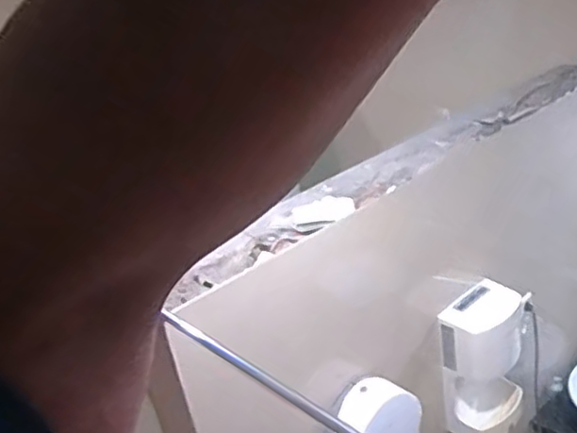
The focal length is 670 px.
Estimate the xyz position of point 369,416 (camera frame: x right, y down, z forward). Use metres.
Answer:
(0.199, 0.488, 1.611)

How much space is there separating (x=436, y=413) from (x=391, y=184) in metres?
0.719

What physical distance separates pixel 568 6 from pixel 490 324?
56.56 inches

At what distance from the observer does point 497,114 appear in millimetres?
1905

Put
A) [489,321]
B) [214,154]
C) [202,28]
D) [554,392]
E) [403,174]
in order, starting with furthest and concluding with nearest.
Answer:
[554,392] → [489,321] → [403,174] → [214,154] → [202,28]

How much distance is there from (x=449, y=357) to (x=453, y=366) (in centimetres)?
3.1

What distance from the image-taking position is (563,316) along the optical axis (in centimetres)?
235.5

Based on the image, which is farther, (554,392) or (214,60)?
(554,392)

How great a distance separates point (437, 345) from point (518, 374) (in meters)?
0.534

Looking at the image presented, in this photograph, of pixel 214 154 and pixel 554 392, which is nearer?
pixel 214 154

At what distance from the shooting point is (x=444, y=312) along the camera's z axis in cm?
186.6

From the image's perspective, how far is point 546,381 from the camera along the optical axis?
2.326 meters

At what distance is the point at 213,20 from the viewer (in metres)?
0.193

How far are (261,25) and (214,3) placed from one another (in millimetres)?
17

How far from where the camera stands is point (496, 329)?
183.9 centimetres

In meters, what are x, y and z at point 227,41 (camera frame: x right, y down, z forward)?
(-0.017, -0.051, 0.199)

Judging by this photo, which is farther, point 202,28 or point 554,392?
point 554,392

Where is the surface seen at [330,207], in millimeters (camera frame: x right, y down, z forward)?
(103, -22, 1589)

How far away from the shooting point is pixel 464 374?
1.894 meters

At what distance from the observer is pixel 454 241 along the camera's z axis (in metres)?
1.925

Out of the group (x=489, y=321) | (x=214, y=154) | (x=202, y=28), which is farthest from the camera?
(x=489, y=321)

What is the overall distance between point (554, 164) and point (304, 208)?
97.9cm

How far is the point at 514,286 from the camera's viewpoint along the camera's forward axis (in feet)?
6.899
